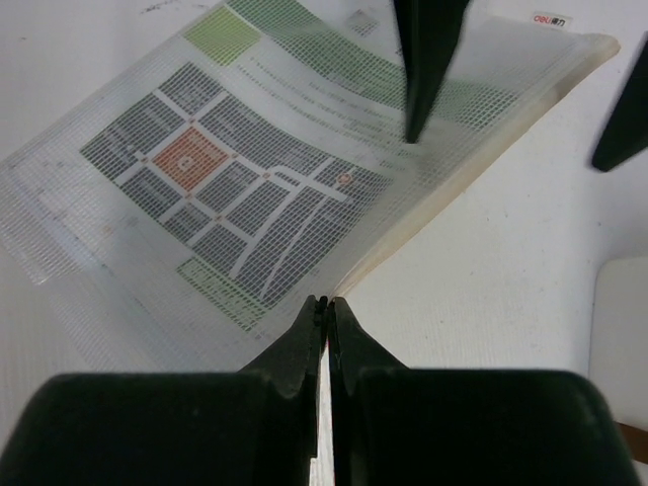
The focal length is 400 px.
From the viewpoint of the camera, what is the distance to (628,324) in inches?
11.15

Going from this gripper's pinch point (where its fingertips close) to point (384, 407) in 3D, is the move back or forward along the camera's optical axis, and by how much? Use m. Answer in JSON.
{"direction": "back", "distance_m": 0.108}

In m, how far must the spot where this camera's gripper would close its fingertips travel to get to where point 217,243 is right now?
0.10

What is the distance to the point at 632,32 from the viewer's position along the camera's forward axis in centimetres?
36.5

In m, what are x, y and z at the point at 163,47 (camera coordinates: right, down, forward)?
(-0.111, -0.134, 0.265)

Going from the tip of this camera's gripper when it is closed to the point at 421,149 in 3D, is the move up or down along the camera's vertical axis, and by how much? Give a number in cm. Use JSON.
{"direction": "up", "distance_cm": 7.7}

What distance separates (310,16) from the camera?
29.1cm

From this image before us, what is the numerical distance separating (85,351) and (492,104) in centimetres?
27.2

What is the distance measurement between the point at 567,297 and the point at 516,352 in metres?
0.06

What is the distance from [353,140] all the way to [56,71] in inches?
7.59

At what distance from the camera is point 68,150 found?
242 millimetres

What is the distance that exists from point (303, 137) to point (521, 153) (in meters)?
0.18

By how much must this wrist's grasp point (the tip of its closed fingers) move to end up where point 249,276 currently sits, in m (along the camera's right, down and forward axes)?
(-0.041, -0.006, 0.066)

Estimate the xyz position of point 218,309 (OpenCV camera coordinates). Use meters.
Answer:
(-0.060, 0.035, 0.216)

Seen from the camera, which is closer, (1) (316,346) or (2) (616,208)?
(1) (316,346)

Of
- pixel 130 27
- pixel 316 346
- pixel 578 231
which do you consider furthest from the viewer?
pixel 578 231

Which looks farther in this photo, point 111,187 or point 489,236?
point 489,236

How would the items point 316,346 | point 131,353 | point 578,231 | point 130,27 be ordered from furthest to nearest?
point 578,231 > point 130,27 > point 131,353 > point 316,346

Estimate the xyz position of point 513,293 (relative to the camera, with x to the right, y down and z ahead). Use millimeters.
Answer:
(140, 36, 301)

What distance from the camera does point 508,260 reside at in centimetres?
30.3

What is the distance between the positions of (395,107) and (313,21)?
3.82 inches

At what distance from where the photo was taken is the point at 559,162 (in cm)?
32.6

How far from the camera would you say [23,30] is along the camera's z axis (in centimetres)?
24.7

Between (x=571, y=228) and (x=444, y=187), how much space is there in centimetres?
19.4

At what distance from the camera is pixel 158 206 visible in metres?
0.24

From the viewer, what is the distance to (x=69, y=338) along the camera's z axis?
0.23 meters

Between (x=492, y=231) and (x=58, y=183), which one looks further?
(x=492, y=231)
